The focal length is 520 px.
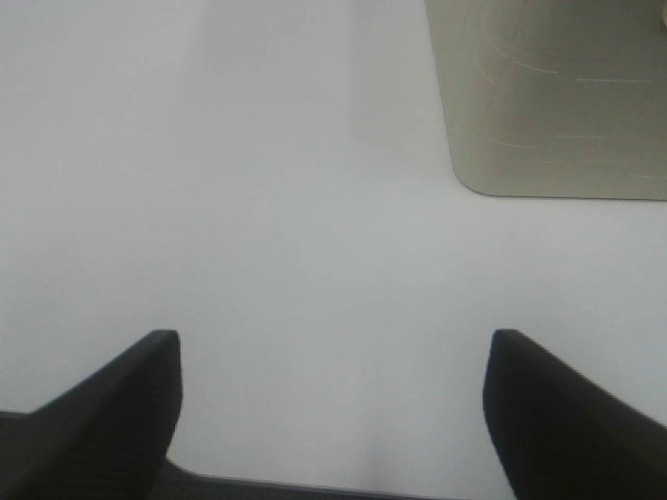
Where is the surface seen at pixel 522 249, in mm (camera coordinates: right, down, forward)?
(145, 13, 403)

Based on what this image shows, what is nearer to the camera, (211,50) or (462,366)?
(462,366)

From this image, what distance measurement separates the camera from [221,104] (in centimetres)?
48.0

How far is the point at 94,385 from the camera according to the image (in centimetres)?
9.0

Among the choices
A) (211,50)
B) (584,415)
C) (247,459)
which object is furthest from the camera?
(211,50)

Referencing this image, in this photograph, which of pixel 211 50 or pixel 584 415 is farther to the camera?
pixel 211 50

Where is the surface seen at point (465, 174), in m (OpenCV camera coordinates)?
(0.107, -0.047, 0.426)

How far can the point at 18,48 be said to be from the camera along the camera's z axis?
0.512 metres

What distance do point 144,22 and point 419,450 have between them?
482mm

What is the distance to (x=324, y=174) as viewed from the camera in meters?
0.438

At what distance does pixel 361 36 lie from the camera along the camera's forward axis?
544 millimetres

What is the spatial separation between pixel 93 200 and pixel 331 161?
0.194 m

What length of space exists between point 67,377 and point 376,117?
322 millimetres

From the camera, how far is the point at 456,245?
0.403 m

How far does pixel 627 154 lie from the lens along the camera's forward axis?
38.2 centimetres

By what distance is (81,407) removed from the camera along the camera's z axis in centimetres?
8.3

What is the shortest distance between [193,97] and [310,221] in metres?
0.176
